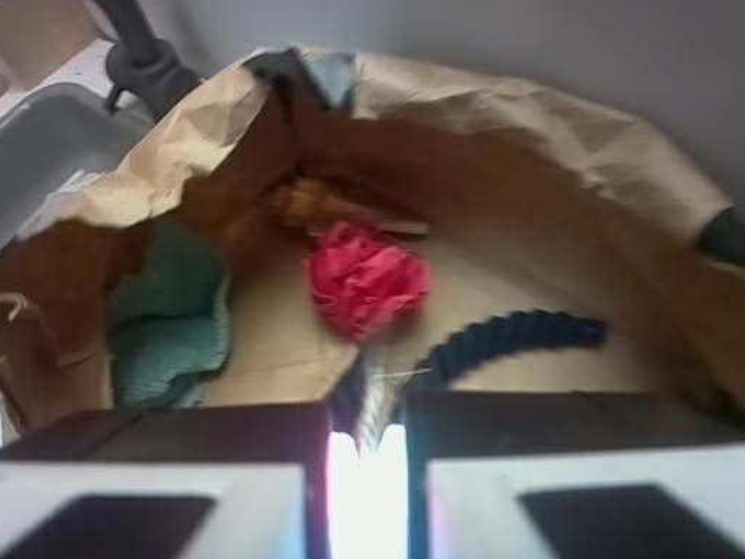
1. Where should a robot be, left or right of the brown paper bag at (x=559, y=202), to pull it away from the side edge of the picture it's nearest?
left
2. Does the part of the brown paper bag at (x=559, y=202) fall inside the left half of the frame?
no
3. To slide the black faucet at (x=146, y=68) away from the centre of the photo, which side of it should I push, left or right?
right
